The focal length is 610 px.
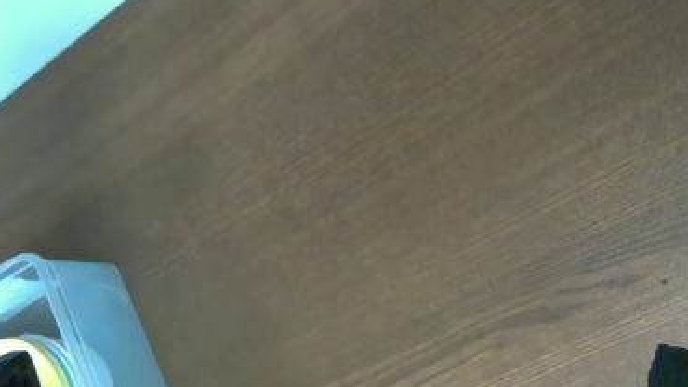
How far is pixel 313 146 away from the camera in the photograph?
1.577 feet

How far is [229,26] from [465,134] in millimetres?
227

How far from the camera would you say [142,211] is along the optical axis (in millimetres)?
534

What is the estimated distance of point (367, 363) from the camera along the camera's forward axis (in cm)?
45.4

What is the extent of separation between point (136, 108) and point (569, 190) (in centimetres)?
37.5

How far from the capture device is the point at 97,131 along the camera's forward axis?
55.8 cm

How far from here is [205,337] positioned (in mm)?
503

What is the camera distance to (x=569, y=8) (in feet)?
1.376

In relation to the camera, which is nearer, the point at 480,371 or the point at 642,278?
the point at 642,278

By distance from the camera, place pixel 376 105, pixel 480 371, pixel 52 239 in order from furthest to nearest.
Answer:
pixel 52 239 → pixel 376 105 → pixel 480 371

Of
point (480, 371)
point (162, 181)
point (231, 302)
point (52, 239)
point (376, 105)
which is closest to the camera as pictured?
point (480, 371)

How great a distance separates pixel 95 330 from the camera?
1.534 feet

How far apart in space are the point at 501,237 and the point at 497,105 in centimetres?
9.4

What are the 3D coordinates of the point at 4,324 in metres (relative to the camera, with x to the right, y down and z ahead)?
(-0.306, 0.118, 0.541)

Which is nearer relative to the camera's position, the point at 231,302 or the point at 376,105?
the point at 376,105

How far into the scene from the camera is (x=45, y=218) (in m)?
0.572

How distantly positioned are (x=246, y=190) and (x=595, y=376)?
290 mm

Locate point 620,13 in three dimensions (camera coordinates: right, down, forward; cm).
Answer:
(18.8, -12.3, 40.8)

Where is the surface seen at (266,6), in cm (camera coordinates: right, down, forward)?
(-6.6, -15.9, 50.4)

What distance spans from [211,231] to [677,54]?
0.371 metres

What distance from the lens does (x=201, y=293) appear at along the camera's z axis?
50.6 centimetres

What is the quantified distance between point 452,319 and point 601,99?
183 millimetres

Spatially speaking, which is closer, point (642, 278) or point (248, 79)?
point (642, 278)
